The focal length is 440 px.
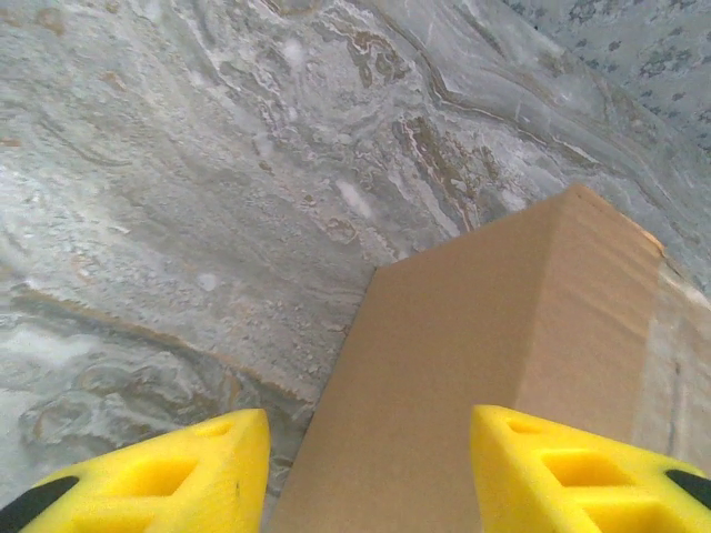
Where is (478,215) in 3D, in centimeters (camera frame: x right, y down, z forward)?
(9.5, -4.2, 35.5)

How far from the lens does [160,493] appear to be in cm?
7.2

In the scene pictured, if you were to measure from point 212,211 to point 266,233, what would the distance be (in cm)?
3.4

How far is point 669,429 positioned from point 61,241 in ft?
0.924

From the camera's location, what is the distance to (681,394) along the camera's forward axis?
0.157m

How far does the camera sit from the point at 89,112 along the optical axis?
240 mm

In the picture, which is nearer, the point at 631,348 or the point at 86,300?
the point at 631,348

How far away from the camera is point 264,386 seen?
0.841 feet

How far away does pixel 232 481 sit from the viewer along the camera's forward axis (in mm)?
71

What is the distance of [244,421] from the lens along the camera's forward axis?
8.2 cm

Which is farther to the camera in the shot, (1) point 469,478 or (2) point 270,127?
(2) point 270,127

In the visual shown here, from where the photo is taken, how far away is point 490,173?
0.369 m

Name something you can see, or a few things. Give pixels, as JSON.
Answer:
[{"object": "box", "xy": [478, 334]}]

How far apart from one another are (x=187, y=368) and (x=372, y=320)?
0.107m

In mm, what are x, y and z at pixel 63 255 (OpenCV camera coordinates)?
(-153, -6, 223)

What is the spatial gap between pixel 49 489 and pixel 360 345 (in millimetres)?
198

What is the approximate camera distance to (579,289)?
0.475ft

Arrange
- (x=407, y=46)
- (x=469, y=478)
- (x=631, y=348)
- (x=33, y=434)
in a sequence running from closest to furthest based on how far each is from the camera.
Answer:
(x=469, y=478) < (x=631, y=348) < (x=33, y=434) < (x=407, y=46)
